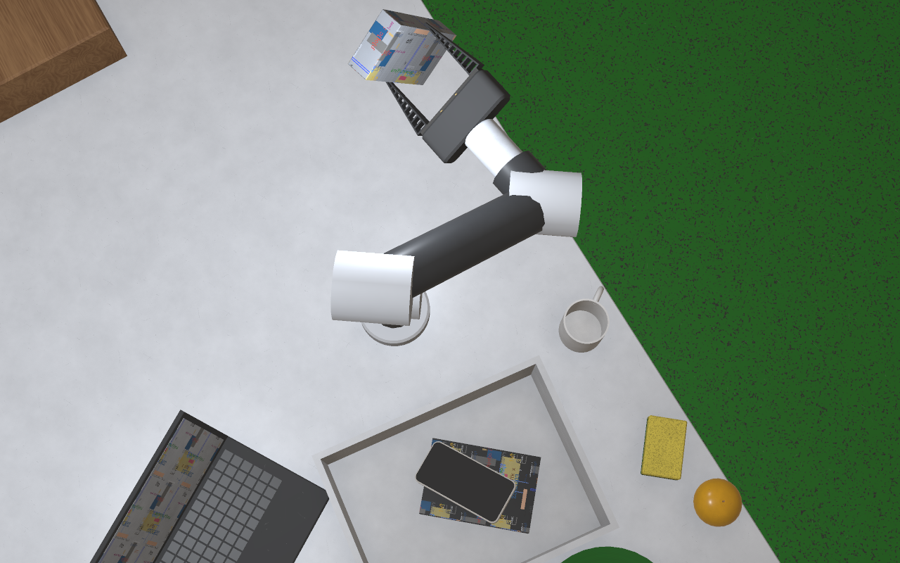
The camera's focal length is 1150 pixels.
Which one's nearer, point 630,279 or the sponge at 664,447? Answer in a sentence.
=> Of the sponge at 664,447 and point 630,279, the one nearer the lens is the sponge at 664,447.
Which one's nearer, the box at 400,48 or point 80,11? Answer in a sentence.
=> Of point 80,11 and the box at 400,48, the one nearer the lens is the box at 400,48.
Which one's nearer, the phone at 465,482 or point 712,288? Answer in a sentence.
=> Of point 712,288 and the phone at 465,482, the one nearer the lens is the phone at 465,482.
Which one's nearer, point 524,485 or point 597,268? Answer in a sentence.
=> Of point 597,268 and point 524,485, the one nearer the lens is point 524,485.
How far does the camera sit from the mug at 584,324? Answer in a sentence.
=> The distance from the camera to the mug at 584,324 is 2.01 m.
